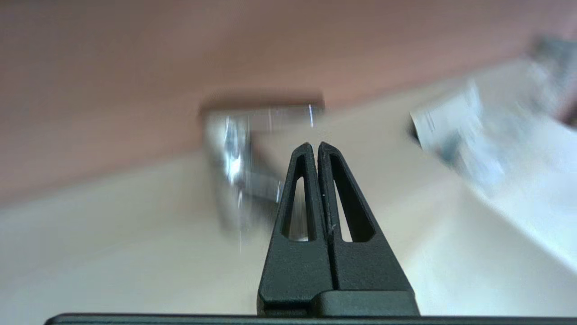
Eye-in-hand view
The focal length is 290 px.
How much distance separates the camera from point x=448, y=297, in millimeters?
It's 384 millimeters away.
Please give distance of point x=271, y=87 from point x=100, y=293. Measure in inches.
About 11.5 inches.
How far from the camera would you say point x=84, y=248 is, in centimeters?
I'd estimate 34.6 centimeters.
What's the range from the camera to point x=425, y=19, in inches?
I'd say 15.2 inches.
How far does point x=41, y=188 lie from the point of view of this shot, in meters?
That's 0.297 meters.
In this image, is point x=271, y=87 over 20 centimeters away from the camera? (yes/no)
yes
